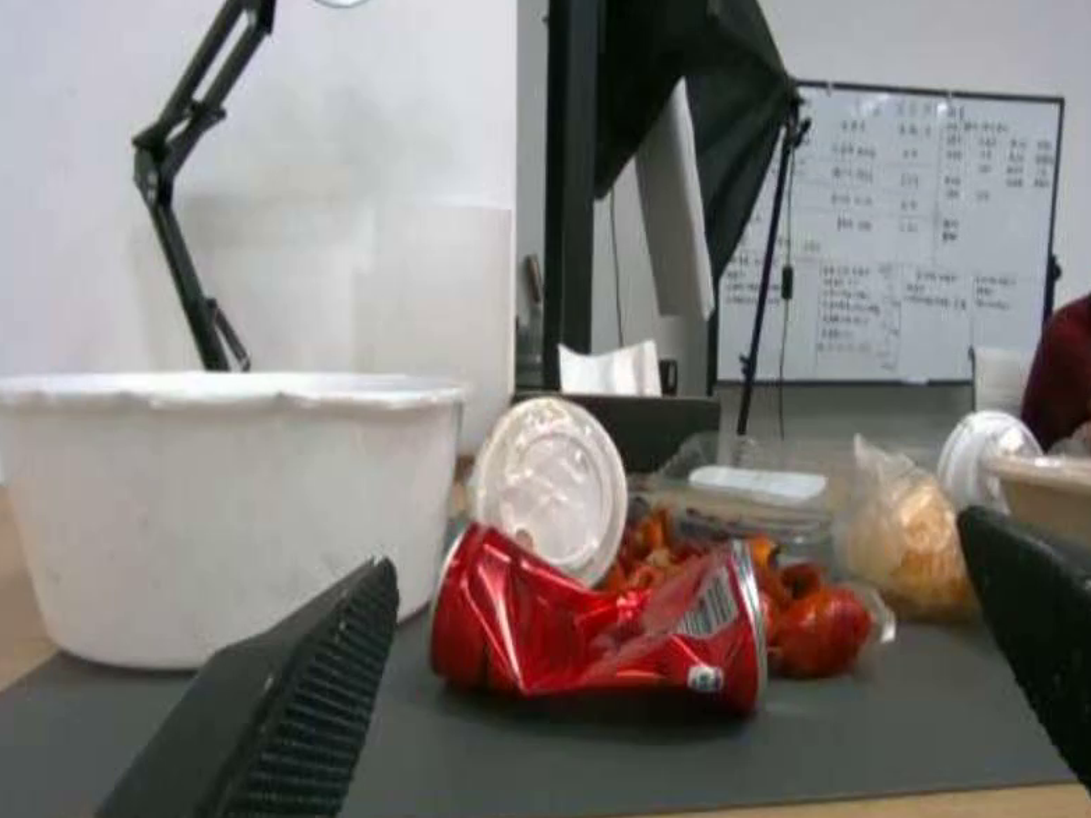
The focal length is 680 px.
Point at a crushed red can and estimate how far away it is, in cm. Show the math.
Pixel: (516, 630)
Edges: (434, 606), (764, 629)
Size in the image = sqrt((764 - 434)^2 + (629 - 606)^2) = 331 px
Actual size: about 12.8 cm
Distance = focal length * actual size / size in the image = 680 * 12.8 / 331 = 26.3 cm
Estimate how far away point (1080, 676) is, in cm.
9.0
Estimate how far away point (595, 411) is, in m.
0.702
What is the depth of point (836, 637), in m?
0.306
